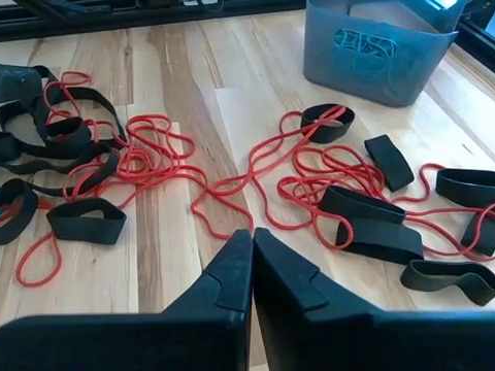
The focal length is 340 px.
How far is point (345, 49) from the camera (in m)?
0.33
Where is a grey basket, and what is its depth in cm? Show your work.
Location: (371, 58)
Edge pixels: (304, 53), (444, 53)
Apparent size = 444 - 304 = 140 px
Physical size ~ 12.7 cm
Depth = focal length * physical size / apparent size = 340 * 12.7 / 140 = 30.8 cm
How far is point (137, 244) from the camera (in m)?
0.25
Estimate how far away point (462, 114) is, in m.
0.33
